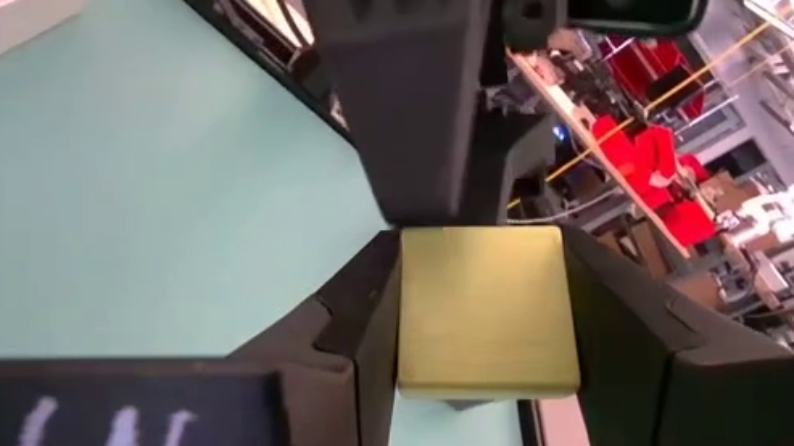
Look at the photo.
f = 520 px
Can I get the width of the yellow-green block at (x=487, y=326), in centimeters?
Around 2.9 cm, I'd say.

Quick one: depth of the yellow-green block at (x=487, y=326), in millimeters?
Roughly 83 mm.

